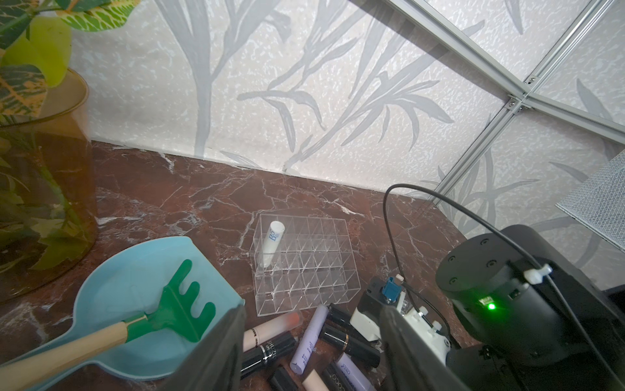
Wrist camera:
1. To bring the blue scoop at (122, 288) within the gripper's grasp, should the gripper travel toward the camera image's left side?
yes
2. Would the blue scoop at (122, 288) have to move leftward in the picture to reach its centre?
no
